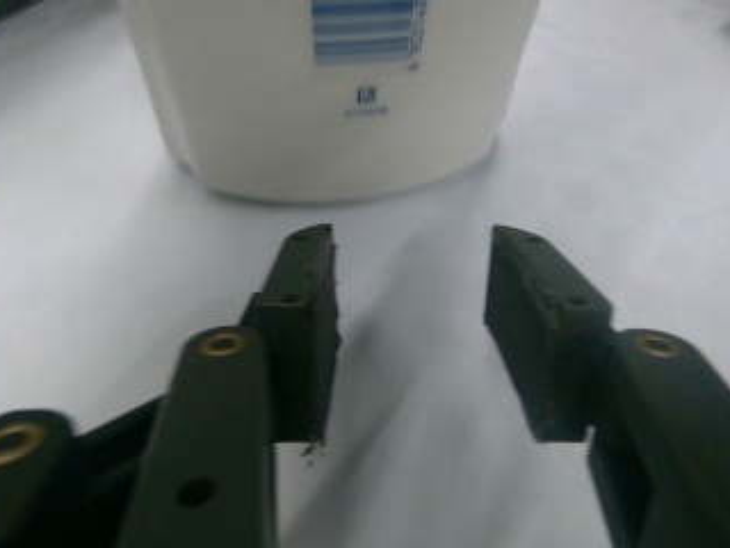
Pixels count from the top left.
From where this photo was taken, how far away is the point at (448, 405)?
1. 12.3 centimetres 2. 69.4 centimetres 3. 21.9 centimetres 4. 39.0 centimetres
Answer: 1.
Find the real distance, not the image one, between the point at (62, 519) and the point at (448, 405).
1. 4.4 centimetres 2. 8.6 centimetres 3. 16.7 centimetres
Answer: 2.
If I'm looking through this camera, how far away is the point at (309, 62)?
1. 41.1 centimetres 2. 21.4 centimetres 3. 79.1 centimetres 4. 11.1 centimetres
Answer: 4.
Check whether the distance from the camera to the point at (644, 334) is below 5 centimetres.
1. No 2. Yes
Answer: 1.
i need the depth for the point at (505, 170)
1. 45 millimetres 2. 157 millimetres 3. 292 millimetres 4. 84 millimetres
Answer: 2.
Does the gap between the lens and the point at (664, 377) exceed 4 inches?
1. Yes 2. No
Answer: 2.
